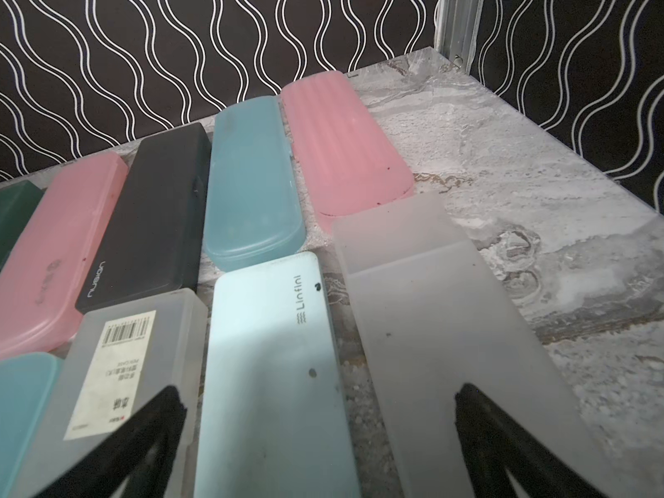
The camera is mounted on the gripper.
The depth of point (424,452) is 12 cm.
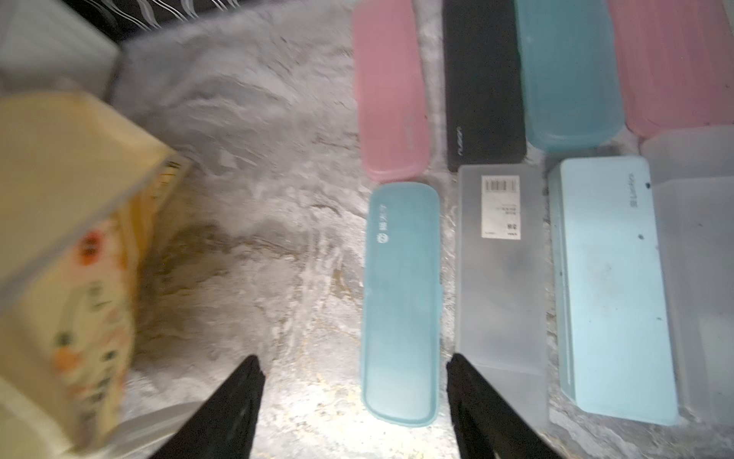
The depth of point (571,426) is 22 cm.
